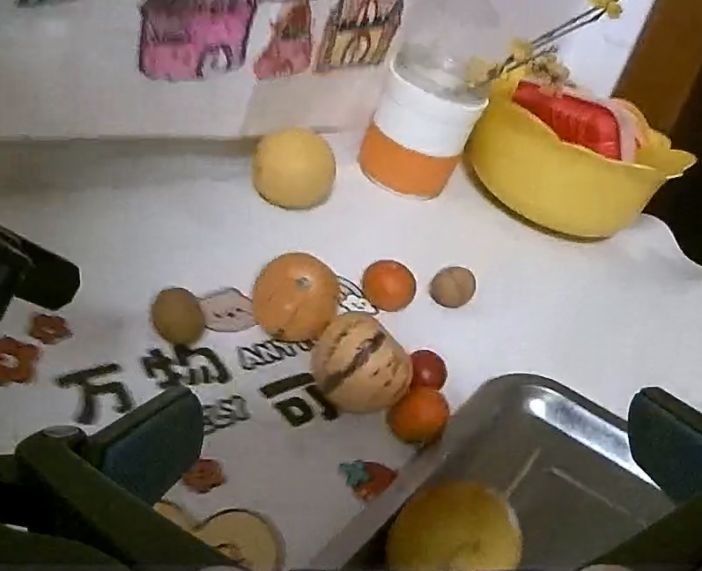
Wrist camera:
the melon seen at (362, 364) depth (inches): 12
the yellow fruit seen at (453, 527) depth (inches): 9
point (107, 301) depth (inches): 13
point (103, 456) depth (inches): 4
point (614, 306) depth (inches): 20
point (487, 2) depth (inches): 22
